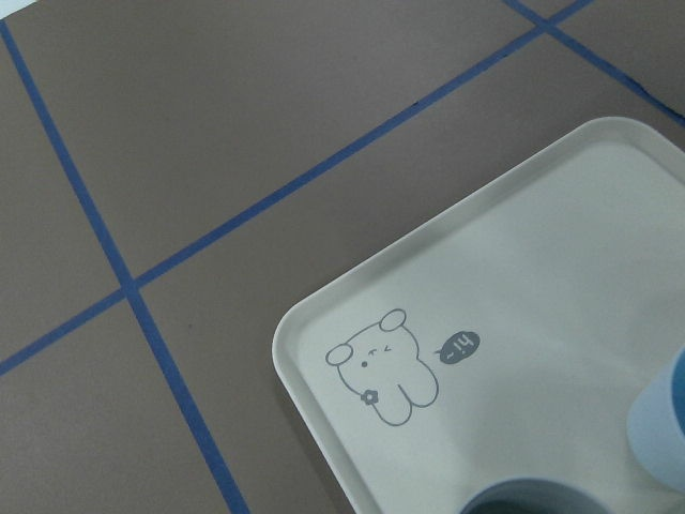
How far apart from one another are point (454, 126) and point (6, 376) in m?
0.372

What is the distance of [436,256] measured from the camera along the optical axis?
0.337 m

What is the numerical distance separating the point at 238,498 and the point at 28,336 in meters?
0.198

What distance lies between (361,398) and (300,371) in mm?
43

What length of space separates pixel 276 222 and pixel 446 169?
0.432 feet

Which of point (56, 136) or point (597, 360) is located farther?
point (56, 136)

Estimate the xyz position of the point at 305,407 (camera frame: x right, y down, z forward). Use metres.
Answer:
(-0.023, 0.091, 0.306)

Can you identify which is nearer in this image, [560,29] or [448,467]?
[448,467]

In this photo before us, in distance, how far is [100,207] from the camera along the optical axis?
1.314ft

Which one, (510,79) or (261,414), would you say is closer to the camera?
(261,414)

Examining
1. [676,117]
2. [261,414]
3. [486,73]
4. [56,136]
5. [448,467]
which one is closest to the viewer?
[448,467]

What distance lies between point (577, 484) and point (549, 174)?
7.89 inches

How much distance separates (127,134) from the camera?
0.429m

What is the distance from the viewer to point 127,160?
417 mm

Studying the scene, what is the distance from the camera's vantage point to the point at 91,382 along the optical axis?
337mm

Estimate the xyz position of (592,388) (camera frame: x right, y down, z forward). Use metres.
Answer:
(0.144, 0.074, 0.288)

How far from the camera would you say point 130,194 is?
0.401 meters

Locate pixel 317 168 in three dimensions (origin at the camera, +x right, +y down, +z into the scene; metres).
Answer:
(-0.020, -0.071, 0.385)

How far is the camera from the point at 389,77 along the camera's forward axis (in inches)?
16.26

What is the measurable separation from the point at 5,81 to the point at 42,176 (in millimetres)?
140

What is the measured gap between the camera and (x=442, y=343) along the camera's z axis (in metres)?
0.312

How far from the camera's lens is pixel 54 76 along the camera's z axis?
1.563 feet

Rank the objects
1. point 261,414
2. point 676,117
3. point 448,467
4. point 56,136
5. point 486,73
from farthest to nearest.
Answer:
point 56,136, point 486,73, point 676,117, point 261,414, point 448,467
